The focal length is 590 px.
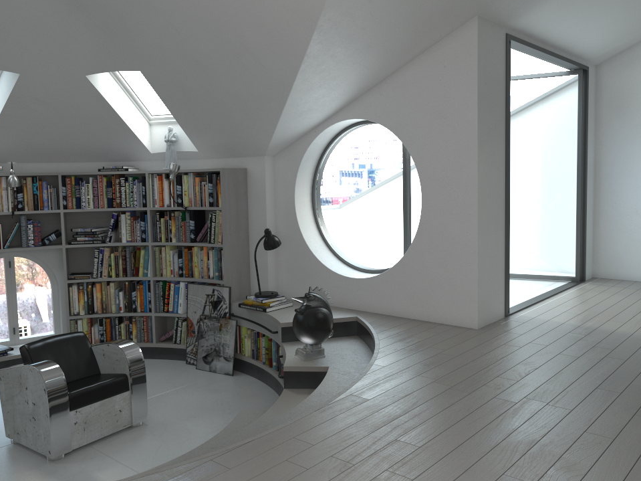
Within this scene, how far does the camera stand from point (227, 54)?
4549 mm

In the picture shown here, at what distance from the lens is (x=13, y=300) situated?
6502mm

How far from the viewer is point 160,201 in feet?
20.7

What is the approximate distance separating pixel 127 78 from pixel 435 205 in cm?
1649

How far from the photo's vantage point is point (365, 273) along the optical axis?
18.8 ft

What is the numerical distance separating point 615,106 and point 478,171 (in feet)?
10.2

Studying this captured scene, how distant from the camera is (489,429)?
290 cm

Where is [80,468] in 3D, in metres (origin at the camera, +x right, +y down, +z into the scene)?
(-1.63, 1.55, 4.04)

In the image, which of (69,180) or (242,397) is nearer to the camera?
(242,397)

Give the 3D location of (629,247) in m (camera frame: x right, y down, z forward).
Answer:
(3.51, 0.08, 6.76)

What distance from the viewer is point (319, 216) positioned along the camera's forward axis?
23.0m

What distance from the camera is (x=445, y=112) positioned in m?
4.78

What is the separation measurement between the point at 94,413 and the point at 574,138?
26653mm

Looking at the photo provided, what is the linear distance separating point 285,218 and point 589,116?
3.64 metres

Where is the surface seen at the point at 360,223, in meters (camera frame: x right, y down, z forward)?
(1.74, -0.76, 25.70)

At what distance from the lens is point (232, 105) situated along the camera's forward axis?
5253 millimetres

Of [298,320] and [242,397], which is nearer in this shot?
[298,320]

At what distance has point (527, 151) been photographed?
2744 cm

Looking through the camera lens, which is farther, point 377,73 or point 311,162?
point 311,162

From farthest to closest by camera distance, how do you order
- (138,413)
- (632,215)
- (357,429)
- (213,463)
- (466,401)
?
(632,215) > (138,413) > (466,401) > (357,429) > (213,463)

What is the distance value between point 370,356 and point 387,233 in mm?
20822

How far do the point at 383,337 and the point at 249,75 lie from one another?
2.32 meters

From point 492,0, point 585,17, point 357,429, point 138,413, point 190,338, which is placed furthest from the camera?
point 190,338
